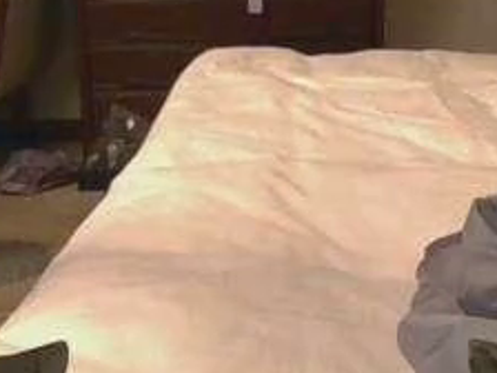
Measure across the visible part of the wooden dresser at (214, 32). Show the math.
Physical size ≈ 115.7 cm
Endpoints: (78, 36), (381, 29)
Apparent size = sqrt((381 - 78)^2 + (36 - 29)^2) = 303 px
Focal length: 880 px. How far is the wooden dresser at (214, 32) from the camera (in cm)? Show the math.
Distance = focal length * physical size / apparent size = 880 * 115.7 / 303 = 336.0 cm
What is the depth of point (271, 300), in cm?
63.3
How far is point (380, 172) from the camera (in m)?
0.915
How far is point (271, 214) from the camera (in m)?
0.814
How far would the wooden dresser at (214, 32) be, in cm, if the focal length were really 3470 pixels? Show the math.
Distance = focal length * physical size / apparent size = 3470 * 115.7 / 303 = 1325.0 cm
